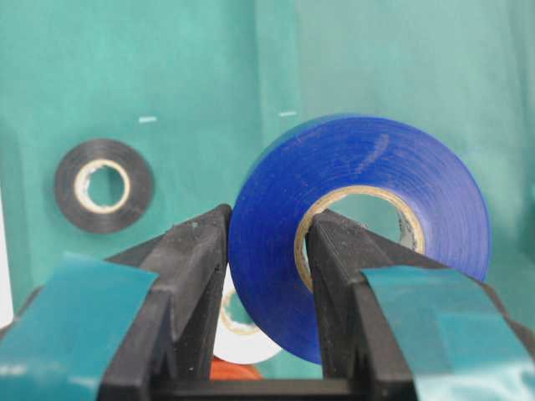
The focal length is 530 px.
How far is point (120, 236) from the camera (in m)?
0.402
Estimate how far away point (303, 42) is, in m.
0.410
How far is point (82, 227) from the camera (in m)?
0.389
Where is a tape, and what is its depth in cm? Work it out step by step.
Position in the image: (94, 154)
Edge pixels: (59, 207), (145, 164)
Span in the image = sqrt((145 - 59)**2 + (207 - 164)**2) = 96 px
Real span ~ 7.1 cm
Depth = focal length * real span / span in the image = 530 * 7.1 / 96 = 39.2 cm
